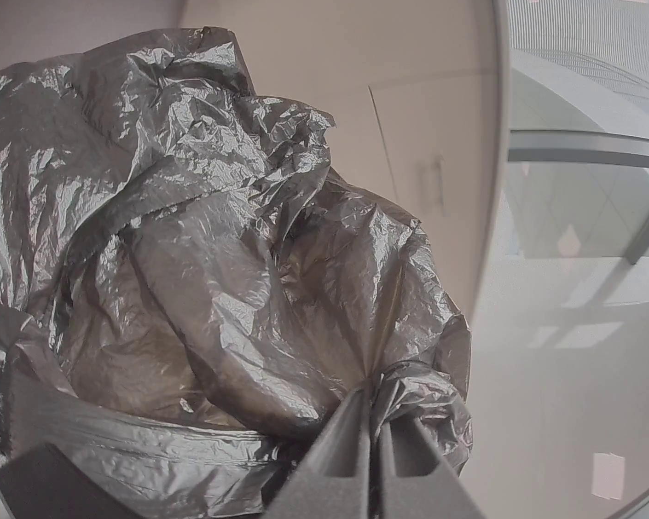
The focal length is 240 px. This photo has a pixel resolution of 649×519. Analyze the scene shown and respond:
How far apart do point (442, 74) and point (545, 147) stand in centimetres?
69.6

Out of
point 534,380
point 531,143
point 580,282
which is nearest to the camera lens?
point 531,143

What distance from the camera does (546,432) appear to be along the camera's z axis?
0.619m

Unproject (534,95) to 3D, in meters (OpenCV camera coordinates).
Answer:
(0.705, -0.597, 0.526)

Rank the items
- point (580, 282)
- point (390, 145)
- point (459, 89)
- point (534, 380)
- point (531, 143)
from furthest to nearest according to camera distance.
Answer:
point (580, 282) → point (534, 380) → point (531, 143) → point (390, 145) → point (459, 89)

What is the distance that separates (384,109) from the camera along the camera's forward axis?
15.07 inches

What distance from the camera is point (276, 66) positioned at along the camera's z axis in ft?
1.230

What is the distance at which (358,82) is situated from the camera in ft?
1.180

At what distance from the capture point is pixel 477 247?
570mm

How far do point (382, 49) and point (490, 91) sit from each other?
0.193 meters

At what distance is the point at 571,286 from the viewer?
938 mm

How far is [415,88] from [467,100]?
9.3 centimetres

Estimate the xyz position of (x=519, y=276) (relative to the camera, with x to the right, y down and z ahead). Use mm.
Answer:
(1183, 106, 1147)

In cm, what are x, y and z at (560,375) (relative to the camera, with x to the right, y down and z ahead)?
(112.0, 58.3, 72.8)

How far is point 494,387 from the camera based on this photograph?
88.1 cm

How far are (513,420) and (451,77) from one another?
131.3 cm

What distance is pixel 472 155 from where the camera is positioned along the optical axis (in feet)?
1.266

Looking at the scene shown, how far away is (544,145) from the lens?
593 mm

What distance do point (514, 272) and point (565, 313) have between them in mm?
403

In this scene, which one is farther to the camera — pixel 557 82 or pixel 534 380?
pixel 534 380

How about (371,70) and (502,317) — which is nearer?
(371,70)

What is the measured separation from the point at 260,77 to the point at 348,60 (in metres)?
0.179

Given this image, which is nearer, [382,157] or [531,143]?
[382,157]
